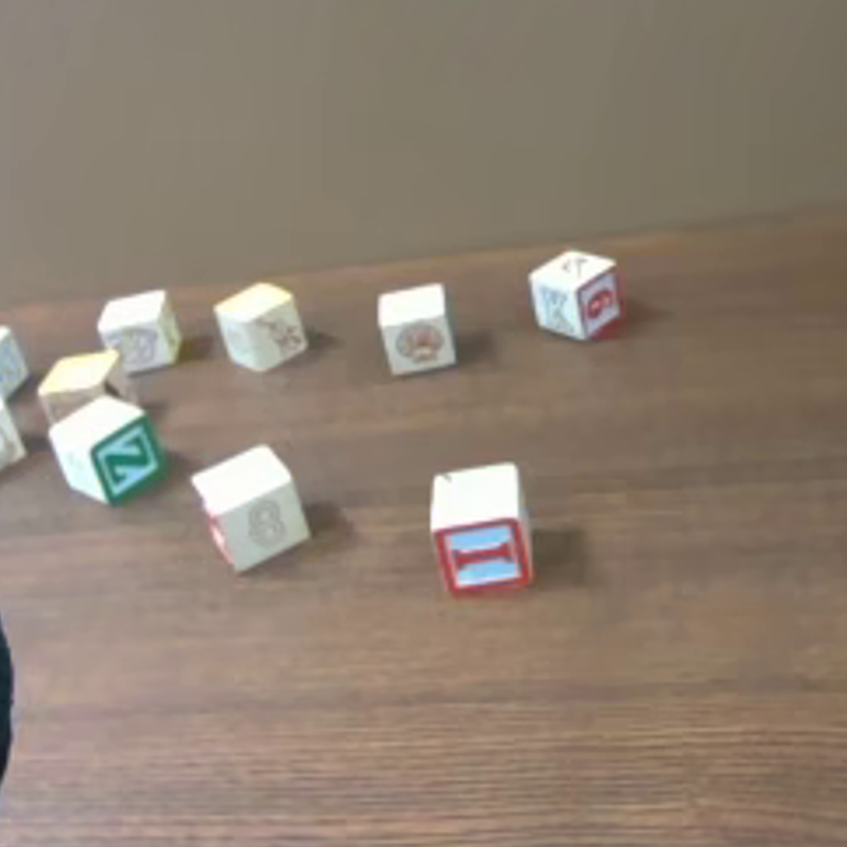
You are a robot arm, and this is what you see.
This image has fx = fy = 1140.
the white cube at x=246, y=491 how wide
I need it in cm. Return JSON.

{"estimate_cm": 3.0}

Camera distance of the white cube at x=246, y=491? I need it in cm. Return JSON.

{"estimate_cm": 41.0}

